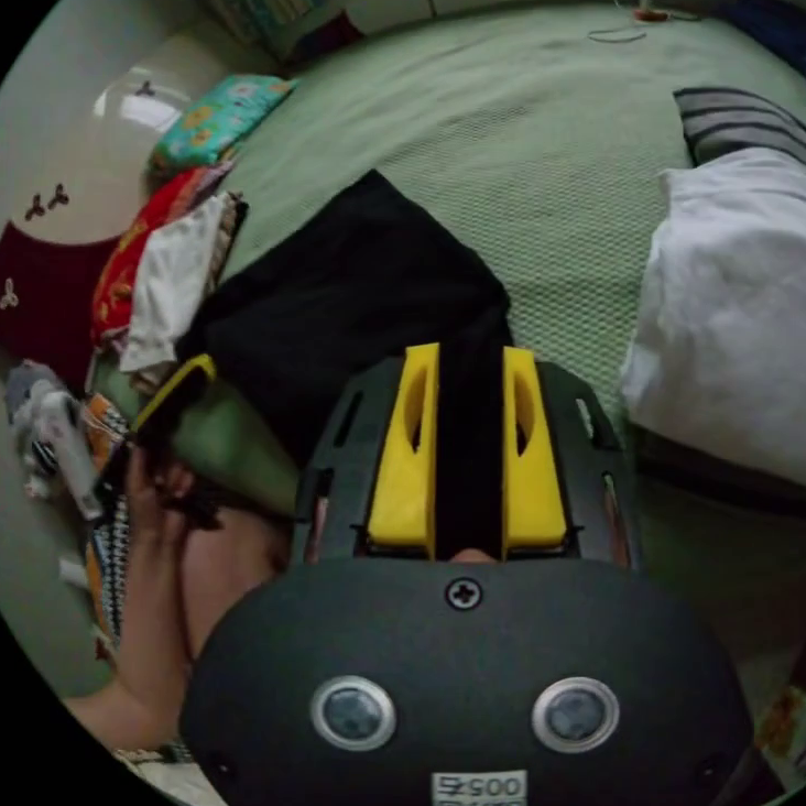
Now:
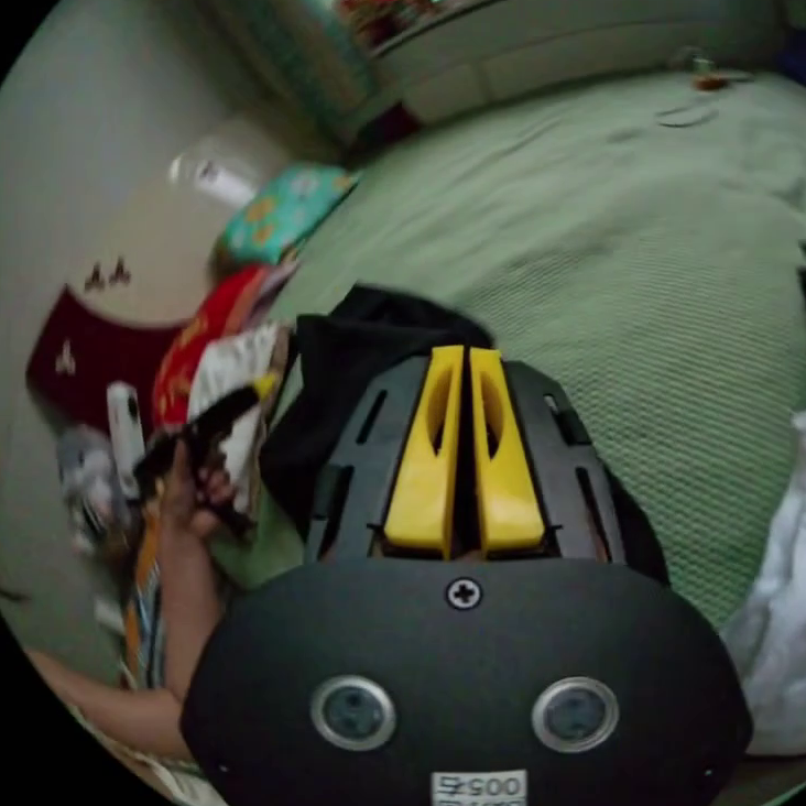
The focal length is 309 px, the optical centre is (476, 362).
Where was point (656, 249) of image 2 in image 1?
[566, 111]
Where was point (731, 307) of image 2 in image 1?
[623, 143]
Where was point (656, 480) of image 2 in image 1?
[562, 237]
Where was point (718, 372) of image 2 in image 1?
[609, 176]
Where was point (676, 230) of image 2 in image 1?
[585, 101]
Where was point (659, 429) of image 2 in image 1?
[561, 208]
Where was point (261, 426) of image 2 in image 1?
[208, 281]
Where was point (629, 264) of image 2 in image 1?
[542, 119]
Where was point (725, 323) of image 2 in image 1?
[616, 150]
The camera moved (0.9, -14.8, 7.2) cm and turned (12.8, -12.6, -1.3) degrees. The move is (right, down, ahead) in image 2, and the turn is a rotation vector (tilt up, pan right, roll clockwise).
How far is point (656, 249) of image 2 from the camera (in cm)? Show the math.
In image 1: (566, 111)
Lens distortion: too large to triangulate
Depth: about 32.1 cm
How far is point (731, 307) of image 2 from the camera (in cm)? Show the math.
In image 1: (623, 143)
Lens distortion: too large to triangulate
Depth: about 24.1 cm
